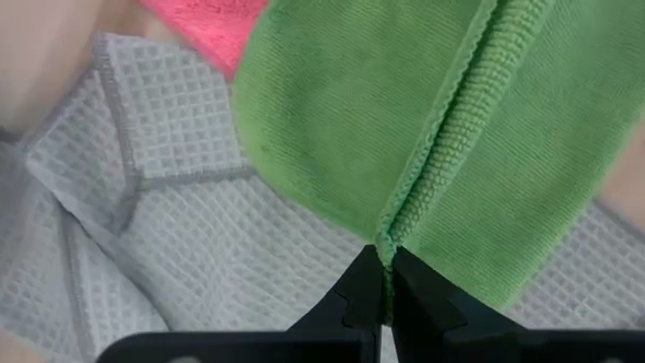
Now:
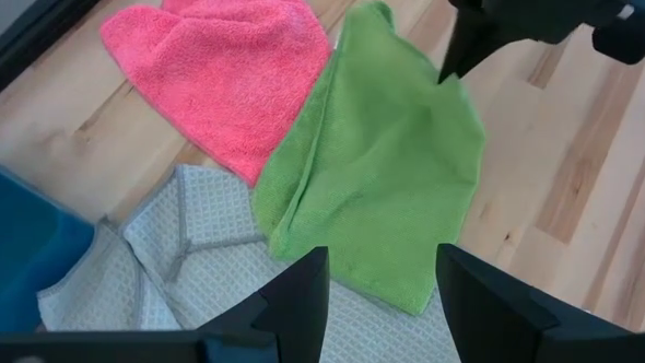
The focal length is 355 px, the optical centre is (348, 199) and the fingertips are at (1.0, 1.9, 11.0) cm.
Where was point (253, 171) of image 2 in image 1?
[231, 48]
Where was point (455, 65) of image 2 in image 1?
out of view
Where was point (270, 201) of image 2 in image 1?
[260, 109]
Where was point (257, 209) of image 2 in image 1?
[241, 122]
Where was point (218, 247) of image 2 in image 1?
[189, 183]
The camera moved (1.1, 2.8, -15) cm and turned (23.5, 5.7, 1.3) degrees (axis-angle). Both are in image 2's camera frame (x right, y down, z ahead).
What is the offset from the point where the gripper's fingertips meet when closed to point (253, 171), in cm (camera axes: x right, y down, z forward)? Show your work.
Same point in image 1: (231, 48)
Lens distortion: small
Corrected for the turn = (231, 48) rotated by (-23.5, -5.7, -1.3) degrees = (200, 202)
Disparity in x = 200 - 253 = -53 px
Pixels from centre = 200 - 348 = -148 px
Depth = (focal length * move right - pixels from centre * move ahead) / disparity = (355 * 1.1 - (-148) * (-15)) / (-53) = (390.5 - 2220) / (-53) = -1829.5 / (-53) = 34.5 cm
Right of the camera = (x - centre x) * depth / focal length = (253 - 348) * 34.5 / 355 = -9.2 cm
Down from the camera = (y - centre y) * depth / focal length = (171 - 199) * 34.5 / 355 = -2.7 cm
Offset = (right, down, depth) - fingertips = (-9.2, -2.7, 34.5) - (1.0, 1.9, 11.0) = (-10.2, -4.6, 23.5) cm
Between the fingers? no
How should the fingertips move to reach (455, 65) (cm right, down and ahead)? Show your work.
Same point in image 1: out of view, so can't triangulate
Depth: about 26.8 cm
Right of the camera = (x - centre x) * depth / focal length = (455 - 348) * 26.8 / 355 = 8.1 cm
Down from the camera = (y - centre y) * depth / focal length = (65 - 199) * 26.8 / 355 = -10.1 cm
Offset = (right, down, depth) - fingertips = (8.1, -10.1, 26.8) - (1.0, 1.9, 11.0) = (7.1, -12.0, 15.8) cm
Between the fingers? no
